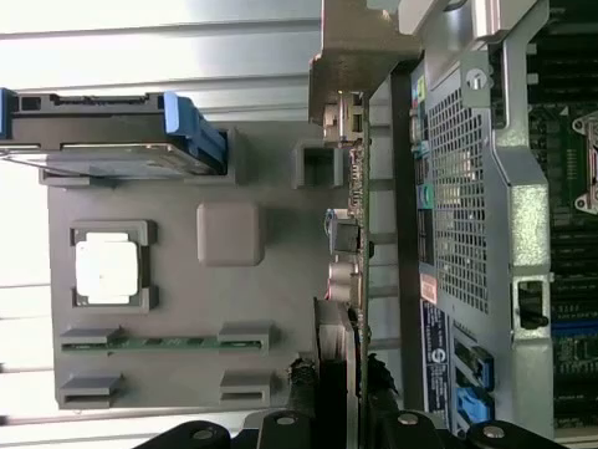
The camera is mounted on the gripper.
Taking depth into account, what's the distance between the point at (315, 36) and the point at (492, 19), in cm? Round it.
18
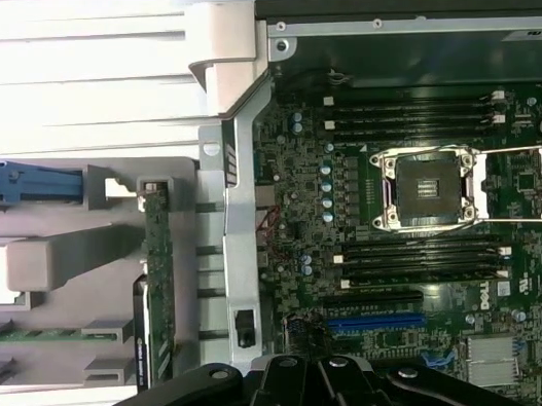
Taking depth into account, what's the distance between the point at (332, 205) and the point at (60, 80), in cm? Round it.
27
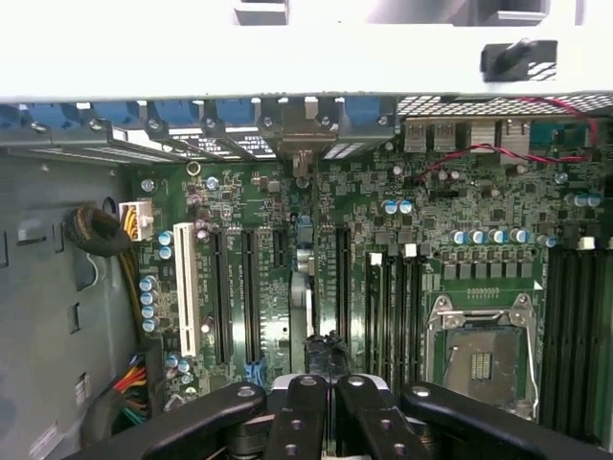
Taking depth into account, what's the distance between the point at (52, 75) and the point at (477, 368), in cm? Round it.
28
